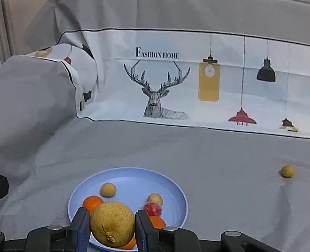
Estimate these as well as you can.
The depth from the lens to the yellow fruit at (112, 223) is 0.119 metres.
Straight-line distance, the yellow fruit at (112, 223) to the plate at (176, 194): 0.378 metres.
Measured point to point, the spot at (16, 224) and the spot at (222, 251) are 0.427 metres apart.
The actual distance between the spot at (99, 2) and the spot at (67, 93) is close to 0.325 metres.
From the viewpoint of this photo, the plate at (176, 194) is 0.484 metres away.
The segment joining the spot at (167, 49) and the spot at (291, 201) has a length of 0.528 metres.
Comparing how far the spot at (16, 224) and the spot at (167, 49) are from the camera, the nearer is the spot at (16, 224).
